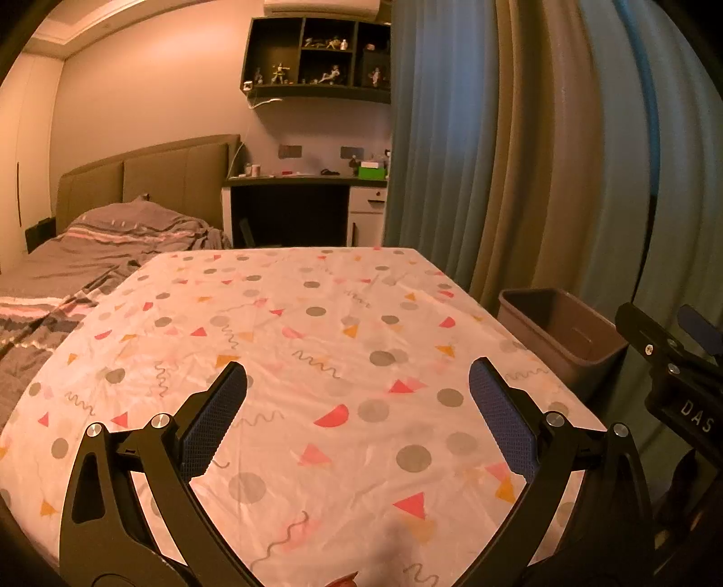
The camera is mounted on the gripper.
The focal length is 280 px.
Q: camera distance: the spot at (405, 143) less than the spot at (205, 104)?
A. No
B. Yes
A: B. Yes
Q: camera distance: the spot at (528, 282) less than the spot at (397, 393)?
A. Yes
B. No
A: B. No
Q: camera distance: the spot at (340, 265) less than the spot at (372, 200)?
A. No
B. Yes
A: B. Yes
Q: In this picture, how far from the camera is the spot at (412, 84)?
A. 6753 mm
B. 1957 mm
C. 1054 mm
D. 3636 mm
A: C. 1054 mm
